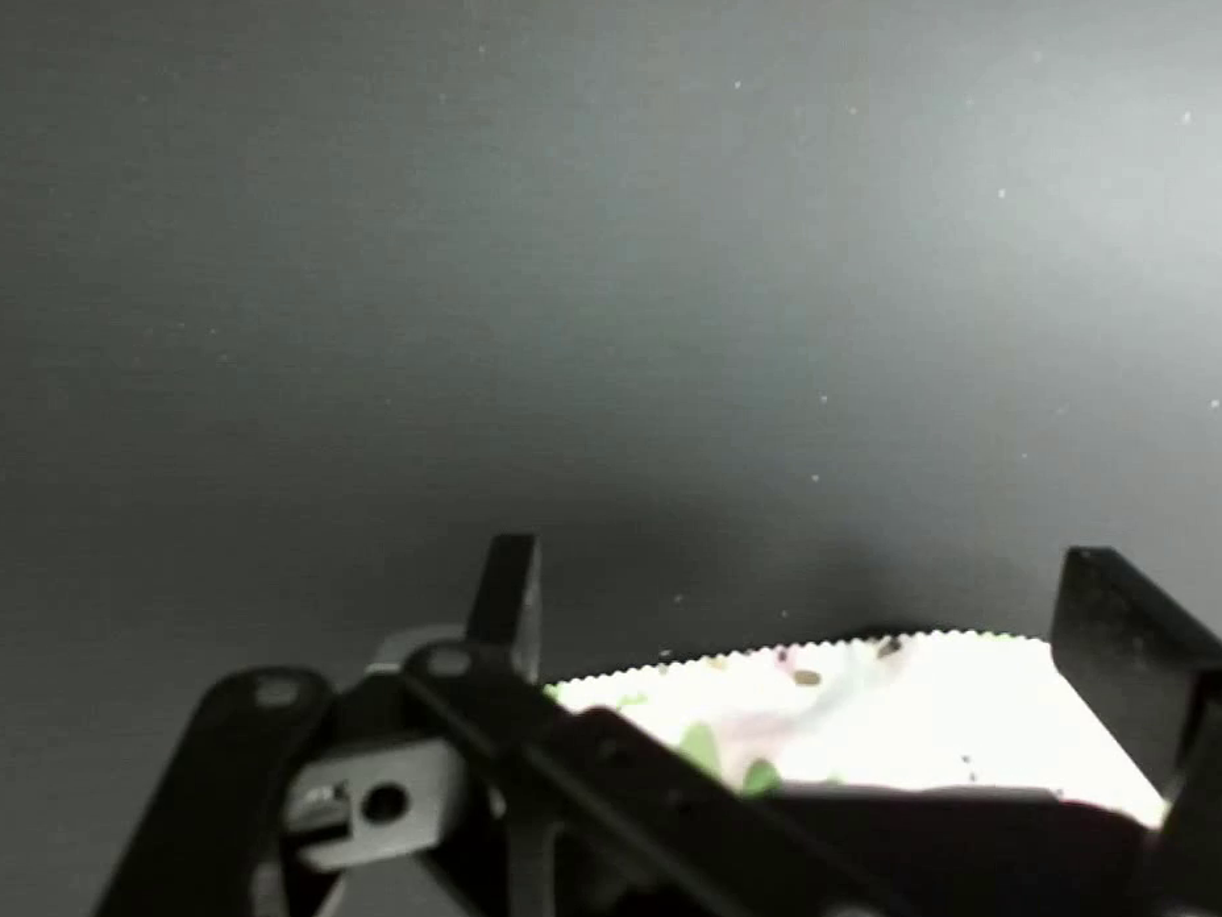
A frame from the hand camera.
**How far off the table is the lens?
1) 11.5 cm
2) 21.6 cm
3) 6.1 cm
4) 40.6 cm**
2)

